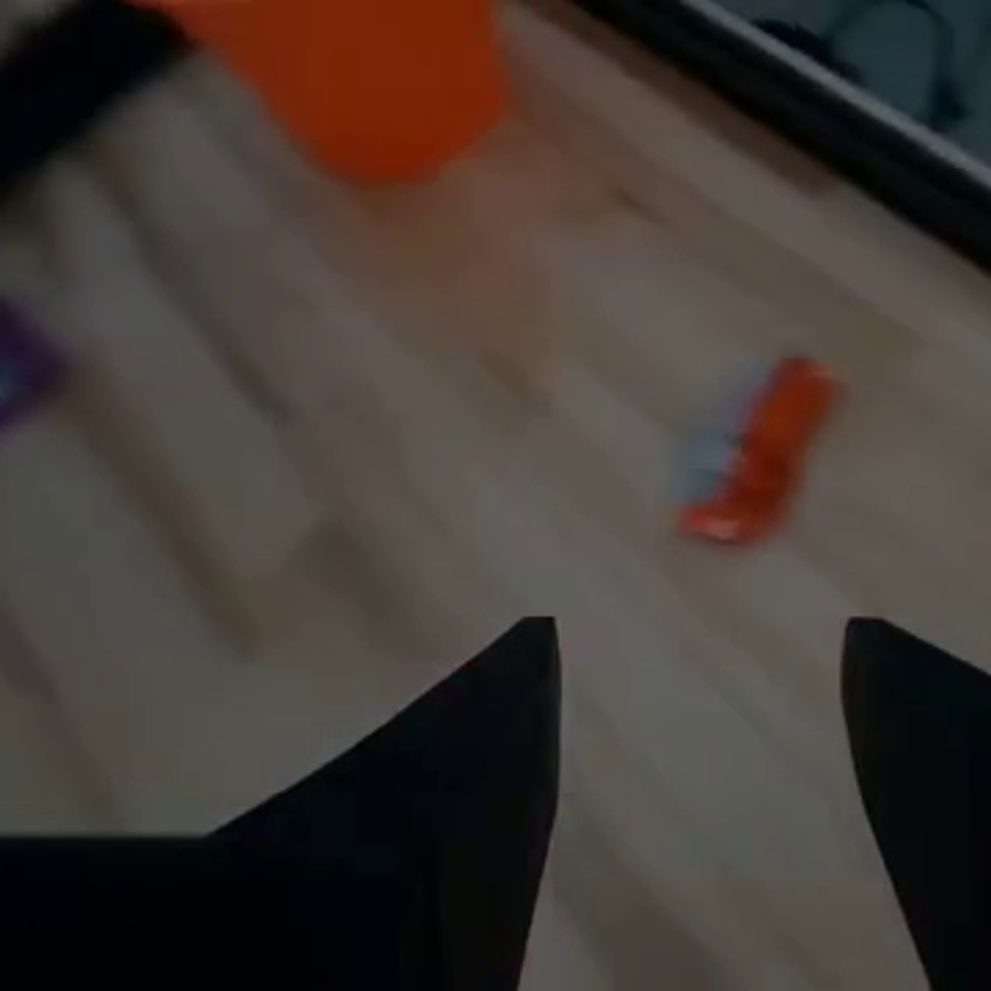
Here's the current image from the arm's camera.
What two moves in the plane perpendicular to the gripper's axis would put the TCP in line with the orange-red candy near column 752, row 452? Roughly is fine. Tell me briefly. It's 35 millimetres to the right and 41 millimetres down.
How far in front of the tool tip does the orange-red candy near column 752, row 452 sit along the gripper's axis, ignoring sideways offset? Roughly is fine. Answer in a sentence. Along the tool axis, the orange-red candy near column 752, row 452 sits beyond the tool tip by 213 millimetres.
